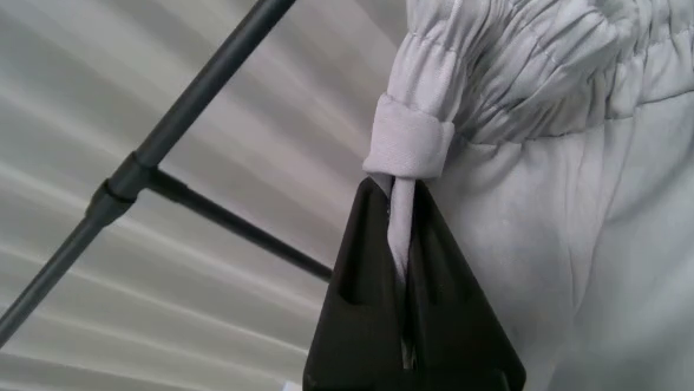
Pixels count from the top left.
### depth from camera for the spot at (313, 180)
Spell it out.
one thousand one hundred fifty-seven millimetres

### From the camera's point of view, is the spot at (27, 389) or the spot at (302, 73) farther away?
the spot at (27, 389)

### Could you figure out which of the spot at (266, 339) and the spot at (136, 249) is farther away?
the spot at (266, 339)

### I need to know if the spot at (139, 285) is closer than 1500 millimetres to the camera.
yep

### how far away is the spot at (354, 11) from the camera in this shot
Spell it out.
nine hundred thirty-five millimetres

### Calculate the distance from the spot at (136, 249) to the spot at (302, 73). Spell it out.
six hundred seventy-six millimetres

